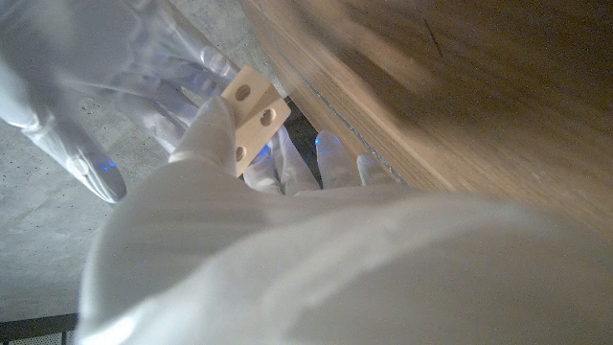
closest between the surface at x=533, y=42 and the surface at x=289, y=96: surface at x=533, y=42
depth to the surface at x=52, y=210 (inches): 28.7
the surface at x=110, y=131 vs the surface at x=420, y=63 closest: surface at x=420, y=63
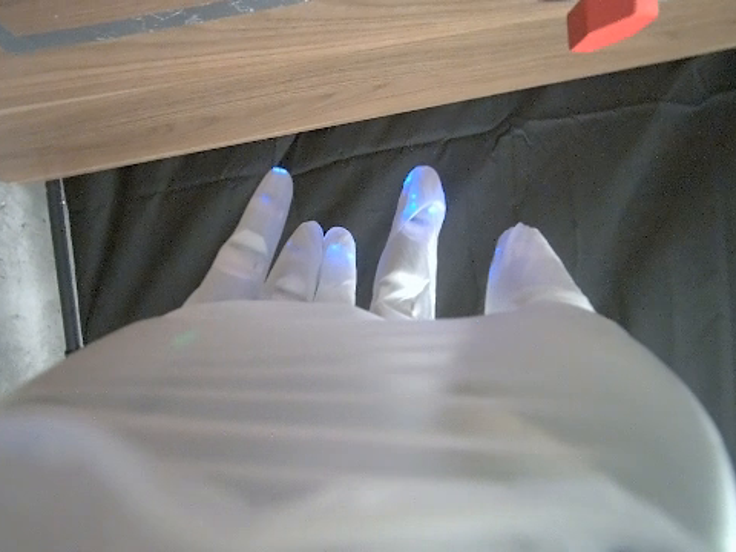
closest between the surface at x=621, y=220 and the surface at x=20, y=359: surface at x=20, y=359
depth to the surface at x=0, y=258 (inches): 19.6
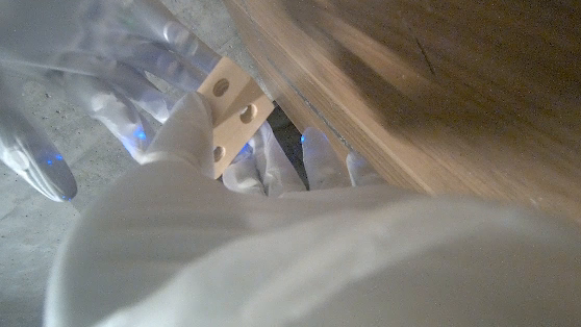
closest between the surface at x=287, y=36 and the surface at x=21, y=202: surface at x=287, y=36
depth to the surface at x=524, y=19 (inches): 3.3
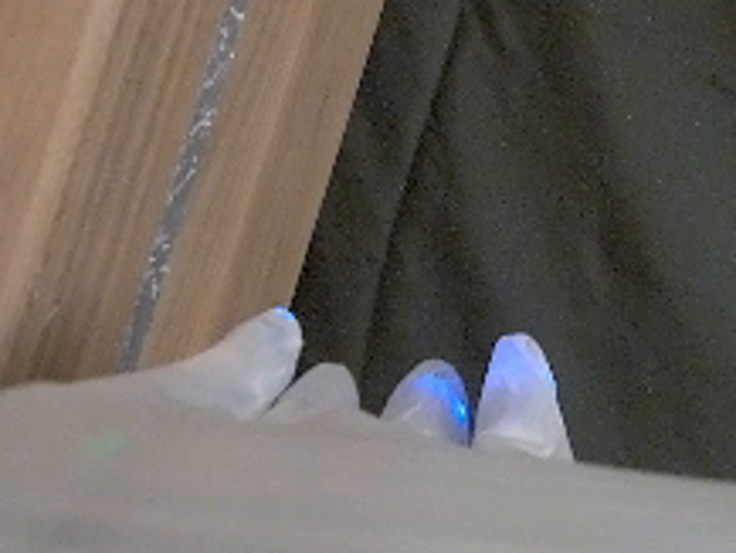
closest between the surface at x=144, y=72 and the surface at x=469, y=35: surface at x=144, y=72
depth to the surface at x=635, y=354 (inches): 20.3
